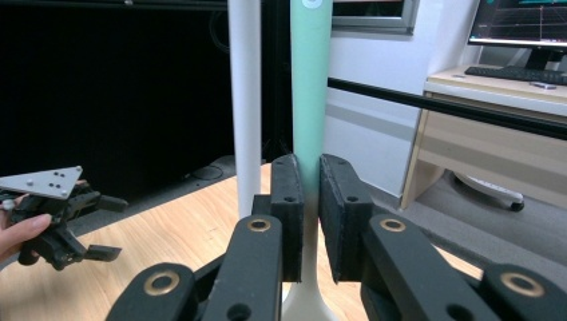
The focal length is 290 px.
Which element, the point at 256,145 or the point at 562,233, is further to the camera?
the point at 562,233

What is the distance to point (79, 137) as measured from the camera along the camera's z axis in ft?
4.461

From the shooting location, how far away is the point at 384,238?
0.064m

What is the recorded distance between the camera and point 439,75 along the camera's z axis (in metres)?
1.337

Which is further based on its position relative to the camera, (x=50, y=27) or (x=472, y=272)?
(x=50, y=27)

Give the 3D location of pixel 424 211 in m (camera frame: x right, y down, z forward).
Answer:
(0.787, 0.288, 1.608)

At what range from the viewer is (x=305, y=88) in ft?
0.285

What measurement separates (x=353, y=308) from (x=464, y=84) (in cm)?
116.4

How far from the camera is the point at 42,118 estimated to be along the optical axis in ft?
4.044

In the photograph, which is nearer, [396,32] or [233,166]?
[396,32]

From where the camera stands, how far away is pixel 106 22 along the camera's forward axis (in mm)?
1268

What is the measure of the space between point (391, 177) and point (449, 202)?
43.1 cm

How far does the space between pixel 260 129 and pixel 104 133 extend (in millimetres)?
1509

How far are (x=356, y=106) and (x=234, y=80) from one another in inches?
59.97

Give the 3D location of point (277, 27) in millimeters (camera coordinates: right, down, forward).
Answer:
(-28, -676, 1475)

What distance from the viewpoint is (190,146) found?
5.982 feet

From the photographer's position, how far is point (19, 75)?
113.4 cm
